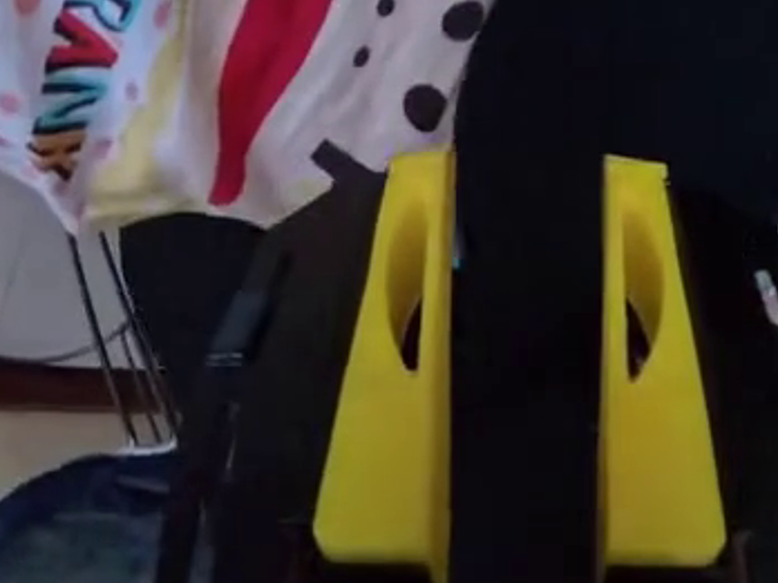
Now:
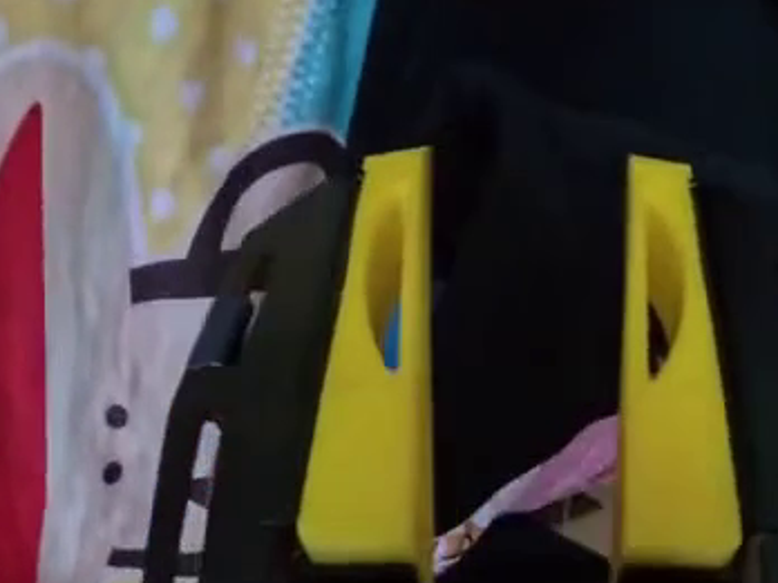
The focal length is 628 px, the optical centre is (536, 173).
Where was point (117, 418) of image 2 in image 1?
[385, 8]
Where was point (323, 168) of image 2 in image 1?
out of view
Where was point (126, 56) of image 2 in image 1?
out of view
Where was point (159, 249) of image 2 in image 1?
out of view
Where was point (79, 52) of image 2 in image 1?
out of view
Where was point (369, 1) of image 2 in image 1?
out of view
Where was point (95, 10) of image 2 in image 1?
out of view
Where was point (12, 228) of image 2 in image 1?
out of view
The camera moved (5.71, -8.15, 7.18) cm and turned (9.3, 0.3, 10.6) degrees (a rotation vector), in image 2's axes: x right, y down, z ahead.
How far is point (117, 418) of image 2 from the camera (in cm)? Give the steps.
Same point in image 1: (385, 8)
Lens distortion: too large to triangulate
Depth: about 14.7 cm
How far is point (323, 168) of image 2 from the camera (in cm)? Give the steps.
Same point in image 1: out of view, so can't triangulate
Depth: about 19.0 cm
